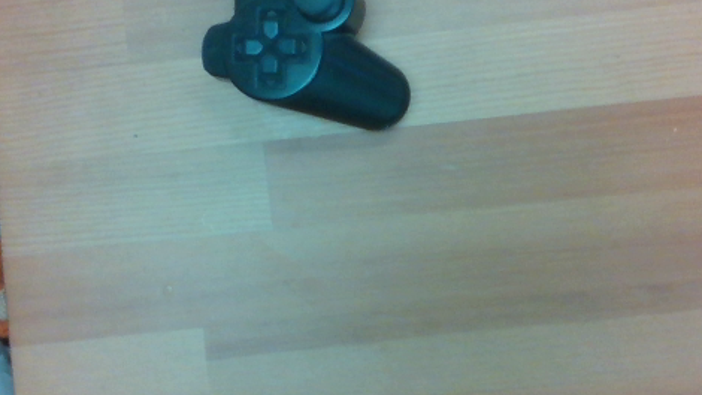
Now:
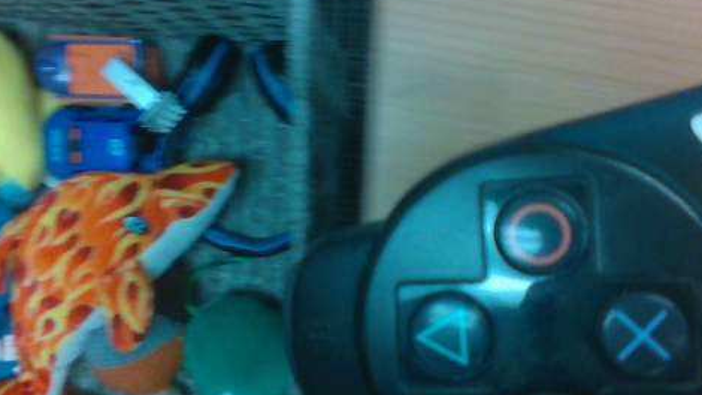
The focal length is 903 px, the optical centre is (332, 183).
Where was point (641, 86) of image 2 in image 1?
out of view
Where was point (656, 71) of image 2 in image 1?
out of view
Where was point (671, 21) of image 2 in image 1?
out of view
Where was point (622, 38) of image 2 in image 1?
out of view
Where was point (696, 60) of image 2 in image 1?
out of view
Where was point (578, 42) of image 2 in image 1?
out of view
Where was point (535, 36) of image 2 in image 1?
out of view
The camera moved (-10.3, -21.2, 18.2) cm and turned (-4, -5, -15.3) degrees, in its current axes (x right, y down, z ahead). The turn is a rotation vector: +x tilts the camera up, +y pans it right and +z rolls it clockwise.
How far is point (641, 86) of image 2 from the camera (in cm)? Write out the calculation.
In image 1: out of view, so can't triangulate
Depth by eye ≈ 25.3 cm
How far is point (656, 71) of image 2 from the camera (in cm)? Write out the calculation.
In image 1: out of view, so can't triangulate
Depth by eye ≈ 25.2 cm
